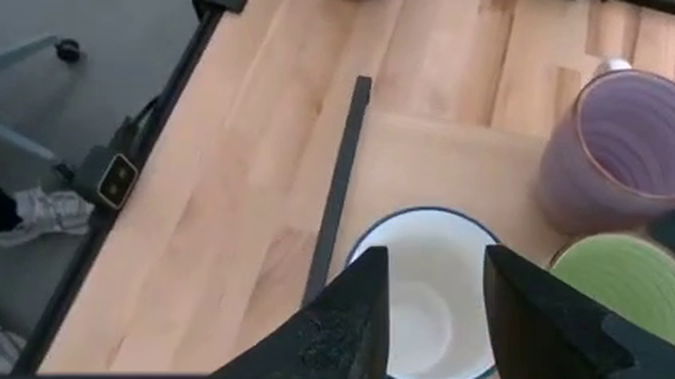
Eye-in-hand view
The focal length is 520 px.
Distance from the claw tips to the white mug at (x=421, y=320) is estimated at 9.1 inches.
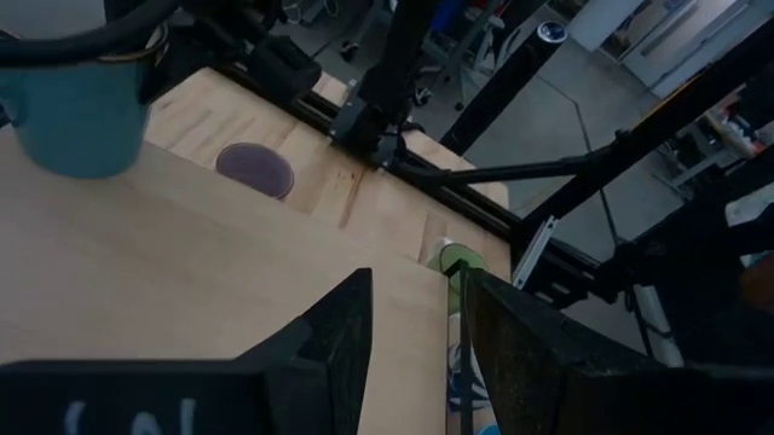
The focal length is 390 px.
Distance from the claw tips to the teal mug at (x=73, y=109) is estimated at 10.2 inches.
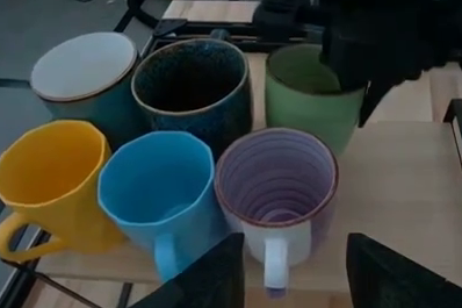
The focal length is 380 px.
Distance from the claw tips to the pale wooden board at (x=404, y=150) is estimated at 12.5 inches.
